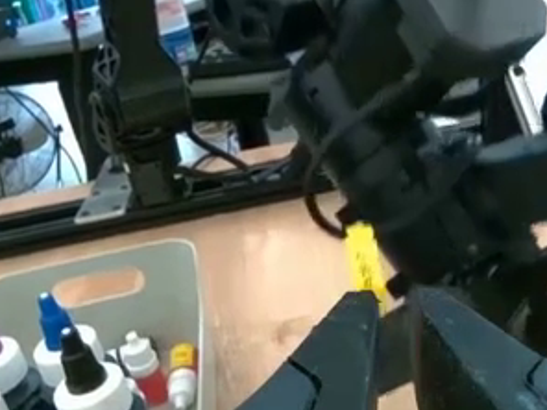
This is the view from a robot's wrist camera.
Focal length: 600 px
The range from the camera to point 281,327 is 41.7 centimetres.
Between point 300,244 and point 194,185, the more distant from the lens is point 194,185.
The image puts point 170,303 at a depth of 39.1 centimetres.
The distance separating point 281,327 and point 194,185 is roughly 25.6 centimetres.
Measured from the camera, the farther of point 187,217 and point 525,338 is point 187,217.
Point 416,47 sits 21.4 centimetres from the camera.
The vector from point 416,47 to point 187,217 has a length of 41.7 centimetres.
